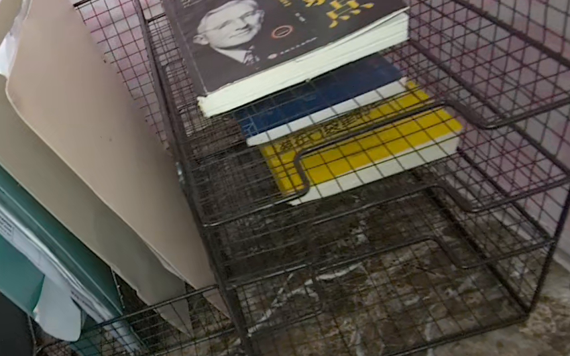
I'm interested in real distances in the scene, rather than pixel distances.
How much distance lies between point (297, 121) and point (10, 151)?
0.227 metres

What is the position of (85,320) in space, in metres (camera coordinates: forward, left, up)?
(0.374, 0.175, -0.121)

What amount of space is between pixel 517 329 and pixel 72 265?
35.8 cm

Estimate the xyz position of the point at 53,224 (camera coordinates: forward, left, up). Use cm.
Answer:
(31.5, 17.6, -3.4)

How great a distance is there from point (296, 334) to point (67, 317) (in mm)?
209

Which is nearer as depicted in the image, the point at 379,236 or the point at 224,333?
the point at 224,333

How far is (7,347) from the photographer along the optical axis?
443 millimetres

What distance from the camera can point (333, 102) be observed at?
15.66 inches

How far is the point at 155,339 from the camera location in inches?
17.62

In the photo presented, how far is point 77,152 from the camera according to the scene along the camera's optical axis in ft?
0.924

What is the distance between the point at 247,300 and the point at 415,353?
0.146 metres

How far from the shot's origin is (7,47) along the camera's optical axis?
0.242 meters

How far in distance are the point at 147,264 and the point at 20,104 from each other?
0.710 ft

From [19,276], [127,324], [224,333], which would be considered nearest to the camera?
[19,276]

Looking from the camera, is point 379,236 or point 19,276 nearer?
point 19,276

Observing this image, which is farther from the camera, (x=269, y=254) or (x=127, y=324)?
(x=269, y=254)

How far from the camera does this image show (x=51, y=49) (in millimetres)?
306

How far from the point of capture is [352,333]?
1.449 ft

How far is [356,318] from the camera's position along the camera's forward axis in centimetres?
45.0

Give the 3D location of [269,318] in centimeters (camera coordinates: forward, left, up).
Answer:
(45.5, 1.8, -12.5)

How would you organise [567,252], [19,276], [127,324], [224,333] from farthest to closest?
[567,252], [224,333], [127,324], [19,276]

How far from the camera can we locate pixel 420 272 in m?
0.475

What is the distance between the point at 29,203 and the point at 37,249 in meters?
0.044
